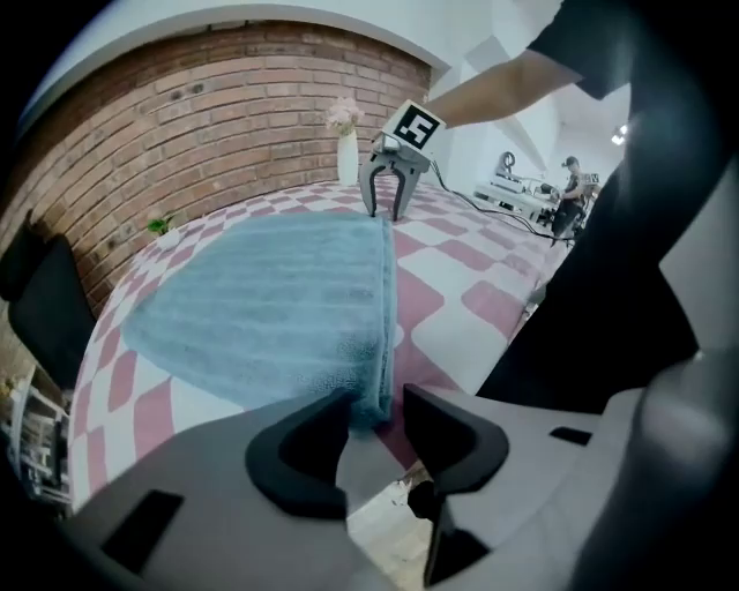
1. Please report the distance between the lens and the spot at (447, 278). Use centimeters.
20.2 cm.
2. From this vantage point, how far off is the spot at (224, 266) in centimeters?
20.8 cm.
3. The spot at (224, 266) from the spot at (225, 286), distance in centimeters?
5.4 cm.
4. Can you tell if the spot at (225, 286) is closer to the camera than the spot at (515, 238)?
Yes.
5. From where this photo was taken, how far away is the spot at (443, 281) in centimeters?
19.8 cm.
